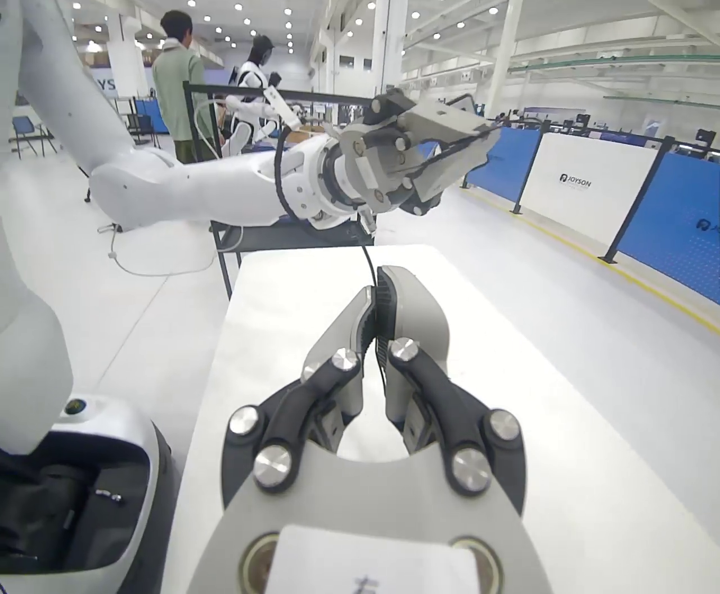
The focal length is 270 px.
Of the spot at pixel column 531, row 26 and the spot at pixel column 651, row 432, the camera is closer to the spot at pixel column 651, row 432.
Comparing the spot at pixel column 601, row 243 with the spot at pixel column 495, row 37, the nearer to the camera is the spot at pixel column 601, row 243.
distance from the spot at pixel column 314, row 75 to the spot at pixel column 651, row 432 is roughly 792 centimetres
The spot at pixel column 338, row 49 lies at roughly 564 centimetres from the camera.
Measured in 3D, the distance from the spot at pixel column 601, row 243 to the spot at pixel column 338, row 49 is 637 centimetres.
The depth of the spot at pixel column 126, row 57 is 469 centimetres.
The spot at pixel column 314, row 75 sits 606 centimetres from the camera.
